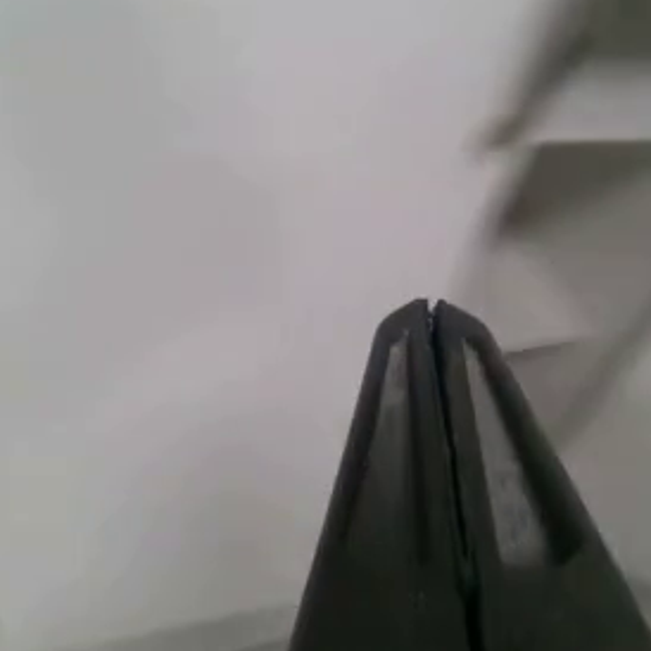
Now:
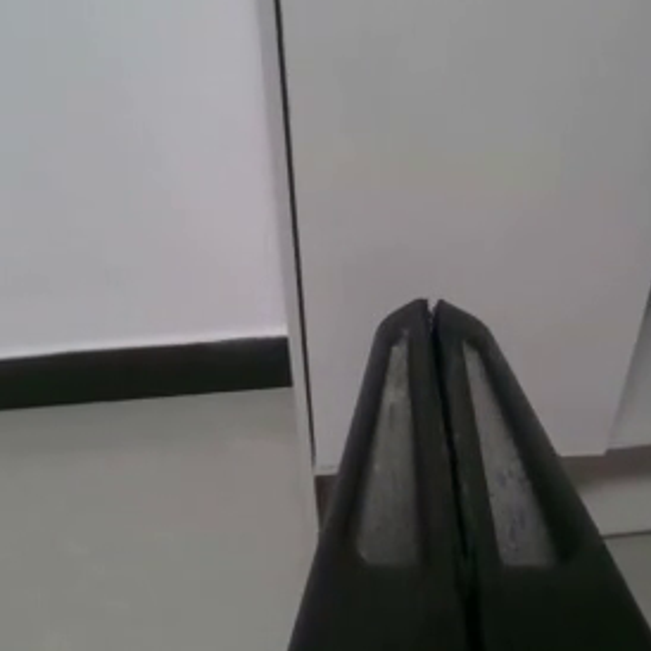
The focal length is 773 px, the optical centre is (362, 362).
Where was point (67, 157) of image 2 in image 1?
out of view
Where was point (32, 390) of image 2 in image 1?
out of view
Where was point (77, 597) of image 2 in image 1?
out of view
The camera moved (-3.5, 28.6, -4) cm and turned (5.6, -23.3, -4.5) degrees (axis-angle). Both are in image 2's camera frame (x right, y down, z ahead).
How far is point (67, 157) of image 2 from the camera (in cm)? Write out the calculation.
Match in image 1: out of view, so can't triangulate
Depth ≈ 78.4 cm
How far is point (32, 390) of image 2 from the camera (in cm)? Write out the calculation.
Match in image 1: out of view, so can't triangulate
Depth ≈ 93.1 cm
